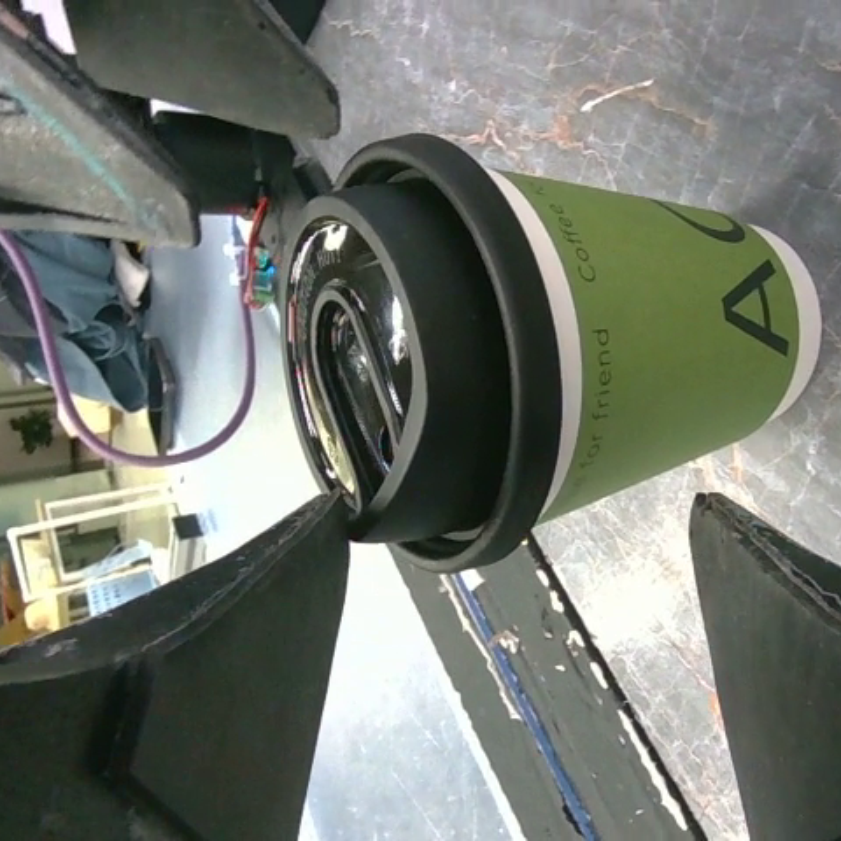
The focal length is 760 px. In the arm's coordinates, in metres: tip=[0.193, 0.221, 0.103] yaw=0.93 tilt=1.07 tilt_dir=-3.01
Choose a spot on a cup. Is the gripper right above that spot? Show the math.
Cup: at (551, 332)
Where the gripper would land: (520, 508)
Gap right in the image ~ 0.017 m
Gap up in the image ~ 0.036 m
Image right, in the arm's axes = (cos(yaw), sin(yaw)) = (cos(0.93), sin(0.93)) = (0.598, 0.802)
Image up, in the arm's axes = (-sin(yaw), cos(yaw)) = (-0.802, 0.598)
Move = gap right * image right + gap up * image up = 0.017 * (0.598, 0.802) + 0.036 * (-0.802, 0.598) = (-0.019, 0.035) m
Goal = tip + move = (0.193, 0.221) + (-0.019, 0.035) = (0.174, 0.256) m
Length of the move = sqrt((-0.019)**2 + 0.035**2) = 0.040 m
Lined up (within 0.02 m)? 0.040 >= 0.02, so no
